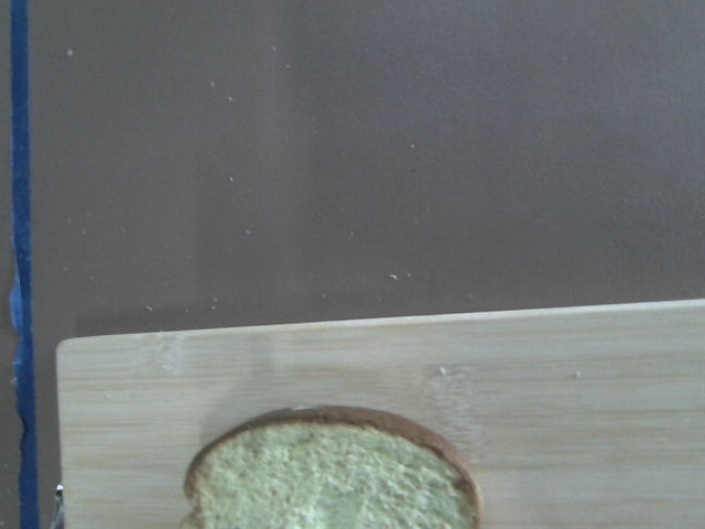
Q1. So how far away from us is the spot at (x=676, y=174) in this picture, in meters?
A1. Maybe 0.191 meters.

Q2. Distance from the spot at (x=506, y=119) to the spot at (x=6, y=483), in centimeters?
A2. About 27.8 centimeters.

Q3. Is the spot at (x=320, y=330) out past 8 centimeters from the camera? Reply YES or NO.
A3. YES

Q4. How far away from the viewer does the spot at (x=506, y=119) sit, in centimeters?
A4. About 20.2 centimeters from the camera.

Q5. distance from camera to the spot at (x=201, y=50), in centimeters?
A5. The depth is 22.6 centimeters.

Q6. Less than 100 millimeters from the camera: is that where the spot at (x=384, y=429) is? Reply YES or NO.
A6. NO

